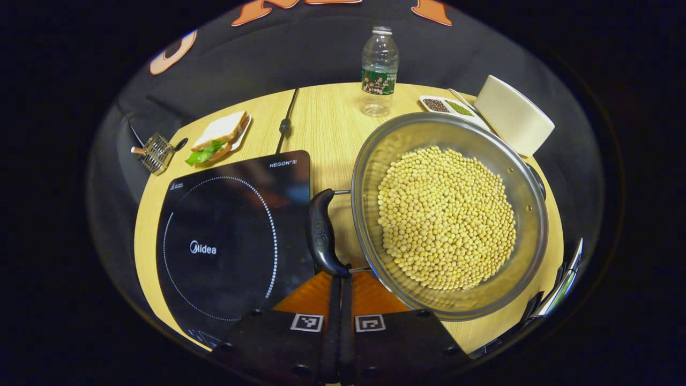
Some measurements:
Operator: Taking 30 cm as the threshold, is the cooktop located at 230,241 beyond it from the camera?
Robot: No
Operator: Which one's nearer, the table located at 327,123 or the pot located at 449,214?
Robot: pot
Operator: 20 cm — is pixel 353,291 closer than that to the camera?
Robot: Yes
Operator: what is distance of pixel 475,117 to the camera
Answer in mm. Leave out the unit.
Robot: 246
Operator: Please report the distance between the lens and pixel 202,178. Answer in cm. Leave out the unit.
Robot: 16.7
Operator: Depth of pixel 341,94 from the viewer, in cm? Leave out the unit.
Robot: 32.2
